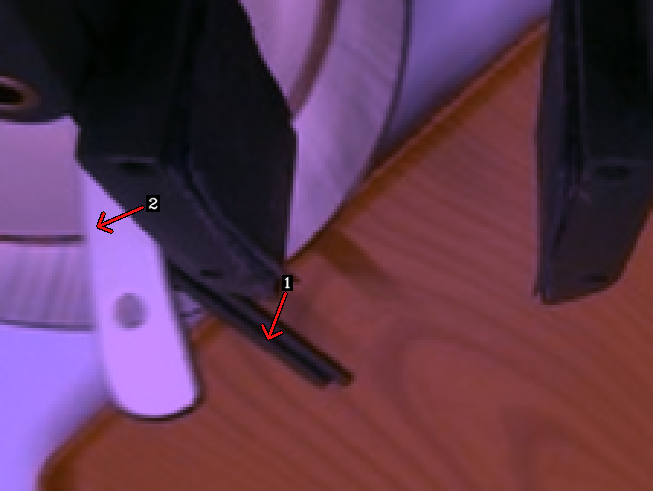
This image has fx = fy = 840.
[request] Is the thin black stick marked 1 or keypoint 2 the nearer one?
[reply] keypoint 2
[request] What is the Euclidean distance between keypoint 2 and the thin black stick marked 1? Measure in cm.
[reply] 7.1
